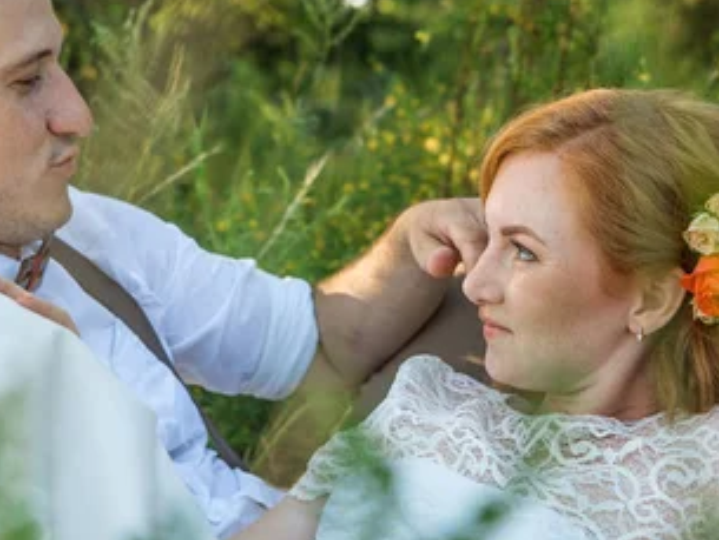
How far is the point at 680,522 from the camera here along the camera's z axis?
228 centimetres

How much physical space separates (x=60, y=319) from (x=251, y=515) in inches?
23.8

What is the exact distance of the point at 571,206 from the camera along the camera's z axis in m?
2.45

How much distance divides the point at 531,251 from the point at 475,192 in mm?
1926

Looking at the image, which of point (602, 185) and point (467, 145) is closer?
point (602, 185)

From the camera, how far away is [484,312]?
98.9 inches

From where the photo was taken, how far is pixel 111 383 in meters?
2.08

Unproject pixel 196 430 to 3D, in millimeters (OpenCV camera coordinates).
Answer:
(-290, 285, 3023)

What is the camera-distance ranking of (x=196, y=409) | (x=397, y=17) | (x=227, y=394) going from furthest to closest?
(x=397, y=17) > (x=227, y=394) > (x=196, y=409)

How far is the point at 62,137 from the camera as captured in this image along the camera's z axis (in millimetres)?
2908

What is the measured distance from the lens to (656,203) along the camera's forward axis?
2.47m

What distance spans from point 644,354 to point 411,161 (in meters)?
2.41

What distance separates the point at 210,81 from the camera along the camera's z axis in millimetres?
6361

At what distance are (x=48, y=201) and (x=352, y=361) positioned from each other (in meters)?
0.75

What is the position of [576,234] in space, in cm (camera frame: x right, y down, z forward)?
(31, -5, 245)

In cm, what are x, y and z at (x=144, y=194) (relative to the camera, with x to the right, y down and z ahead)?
(-52, -18, 410)

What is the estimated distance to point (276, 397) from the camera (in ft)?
11.2

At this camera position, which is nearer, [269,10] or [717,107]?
[717,107]

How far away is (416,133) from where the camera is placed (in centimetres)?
495

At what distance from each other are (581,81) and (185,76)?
105 centimetres

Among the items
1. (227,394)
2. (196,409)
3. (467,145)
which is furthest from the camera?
(467,145)

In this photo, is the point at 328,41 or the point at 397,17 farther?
the point at 397,17

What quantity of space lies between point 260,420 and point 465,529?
127 inches
